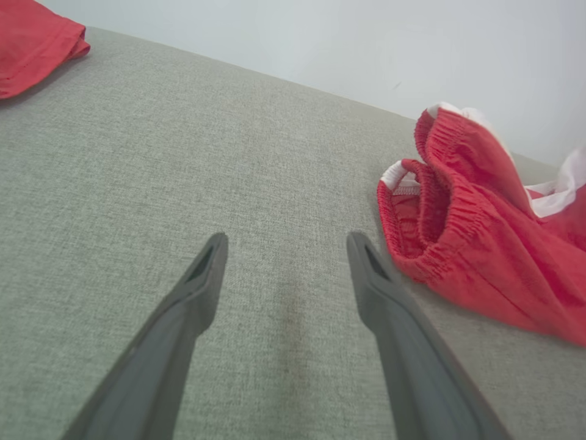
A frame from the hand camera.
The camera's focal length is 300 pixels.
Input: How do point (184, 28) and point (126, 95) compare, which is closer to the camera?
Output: Point (126, 95).
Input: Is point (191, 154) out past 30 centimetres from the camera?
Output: No.
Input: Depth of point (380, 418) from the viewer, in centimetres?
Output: 12.8 centimetres.
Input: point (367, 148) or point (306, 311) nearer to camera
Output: Point (306, 311).
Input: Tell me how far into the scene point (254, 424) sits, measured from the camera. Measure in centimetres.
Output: 11.4 centimetres.
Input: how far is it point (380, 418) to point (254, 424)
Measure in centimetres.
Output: 5.7 centimetres.
